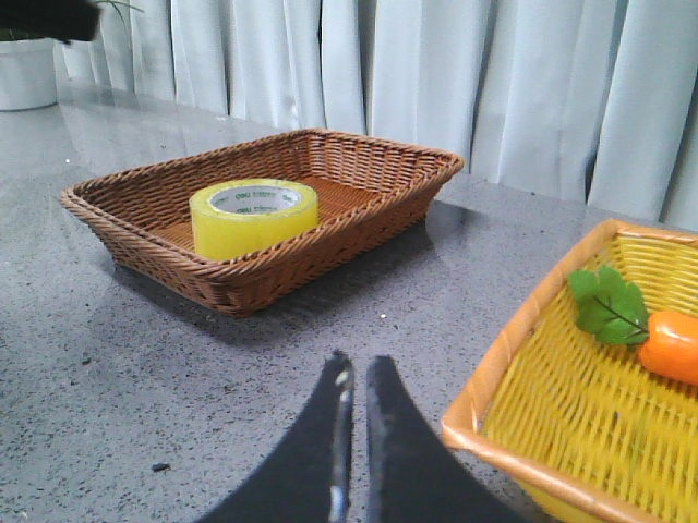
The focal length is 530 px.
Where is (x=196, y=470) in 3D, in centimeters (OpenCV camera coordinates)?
(-8.2, 11.6, 28.2)

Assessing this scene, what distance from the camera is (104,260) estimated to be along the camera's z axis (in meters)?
0.499

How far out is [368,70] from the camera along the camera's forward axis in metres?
0.796

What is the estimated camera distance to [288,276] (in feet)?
1.371

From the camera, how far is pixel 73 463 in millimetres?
285

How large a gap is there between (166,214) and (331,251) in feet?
0.639

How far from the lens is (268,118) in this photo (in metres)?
0.987

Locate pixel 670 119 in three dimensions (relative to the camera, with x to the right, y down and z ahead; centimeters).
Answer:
(32.5, -13.4, 55.3)

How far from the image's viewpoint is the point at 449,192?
674 mm

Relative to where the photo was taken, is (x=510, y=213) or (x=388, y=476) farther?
(x=510, y=213)

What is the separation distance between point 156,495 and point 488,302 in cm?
28.1

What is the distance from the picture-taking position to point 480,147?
72.7cm

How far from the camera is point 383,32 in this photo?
2.441ft

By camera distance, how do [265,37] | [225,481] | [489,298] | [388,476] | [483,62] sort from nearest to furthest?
1. [388,476]
2. [225,481]
3. [489,298]
4. [483,62]
5. [265,37]

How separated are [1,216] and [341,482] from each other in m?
0.654

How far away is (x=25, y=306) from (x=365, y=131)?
552 millimetres

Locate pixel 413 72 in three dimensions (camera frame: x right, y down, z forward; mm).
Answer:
(83, -243, 733)

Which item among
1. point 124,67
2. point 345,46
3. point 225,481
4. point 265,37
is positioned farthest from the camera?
point 124,67

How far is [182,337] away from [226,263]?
76 millimetres

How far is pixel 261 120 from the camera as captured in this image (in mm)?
1005

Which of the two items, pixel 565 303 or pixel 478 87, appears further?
pixel 478 87

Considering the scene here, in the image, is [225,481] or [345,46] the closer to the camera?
[225,481]

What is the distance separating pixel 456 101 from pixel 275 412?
0.522 metres
